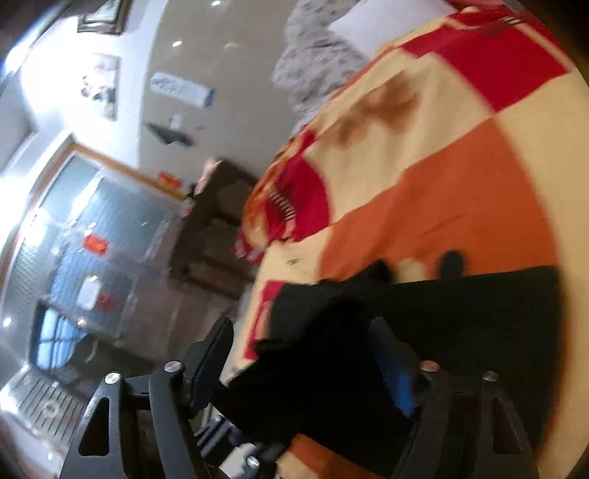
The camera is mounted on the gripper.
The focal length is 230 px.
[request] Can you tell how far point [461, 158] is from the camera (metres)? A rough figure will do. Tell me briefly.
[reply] From where the picture was taken, point [461, 158] is about 0.15 m away.
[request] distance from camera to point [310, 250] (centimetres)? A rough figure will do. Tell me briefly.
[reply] Looking through the camera, point [310, 250] is about 33 cm away.
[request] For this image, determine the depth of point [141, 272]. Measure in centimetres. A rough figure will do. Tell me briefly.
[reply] The z-distance from the camera to point [141, 272] is 191 cm.
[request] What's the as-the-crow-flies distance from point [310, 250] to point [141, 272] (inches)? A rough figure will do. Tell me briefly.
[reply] The Euclidean distance from point [310, 250] to point [141, 272] measures 88 in.
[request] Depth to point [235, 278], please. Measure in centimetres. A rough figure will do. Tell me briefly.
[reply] Point [235, 278] is at a depth of 232 cm.
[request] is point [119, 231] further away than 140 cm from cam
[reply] yes
